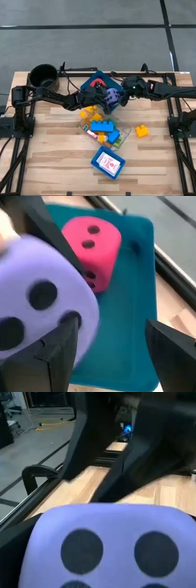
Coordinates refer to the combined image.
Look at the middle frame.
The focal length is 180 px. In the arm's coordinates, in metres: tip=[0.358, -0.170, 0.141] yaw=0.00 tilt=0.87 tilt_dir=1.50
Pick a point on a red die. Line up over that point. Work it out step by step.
Red die: at (91, 246)
Going straight down, the gripper lands at: (94, 363)
Offset right in the picture ~ -0.011 m
Offset up in the picture ~ 0.134 m
Picture right, in the arm's axes = (cos(yaw), sin(yaw)) = (cos(0.00), sin(0.00)) = (1.000, 0.000)
Picture up, in the arm's axes = (-sin(yaw), cos(yaw)) = (0.000, 1.000)
Move = offset right * picture right + offset up * picture up = -0.011 * (1.000, 0.000) + 0.134 * (0.000, 1.000) = (-0.011, 0.134) m
Target = tip + move = (0.358, -0.170) + (-0.011, 0.134) = (0.347, -0.036) m
Length of the move = sqrt((-0.011)**2 + 0.134**2) = 0.134 m
Lined up to begin with (within 0.02 m)? 0.134 >= 0.02, so no
